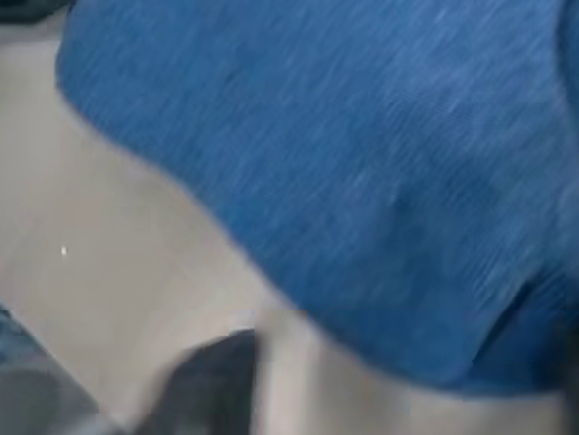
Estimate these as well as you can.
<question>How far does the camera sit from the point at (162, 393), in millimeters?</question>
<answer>About 81 millimeters</answer>
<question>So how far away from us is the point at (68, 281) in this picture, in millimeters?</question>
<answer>About 180 millimeters</answer>
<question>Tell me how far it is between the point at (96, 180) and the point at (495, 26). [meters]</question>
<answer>About 0.122 meters</answer>
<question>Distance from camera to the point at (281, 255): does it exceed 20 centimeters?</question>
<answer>No</answer>
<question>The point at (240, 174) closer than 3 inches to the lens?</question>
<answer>No</answer>
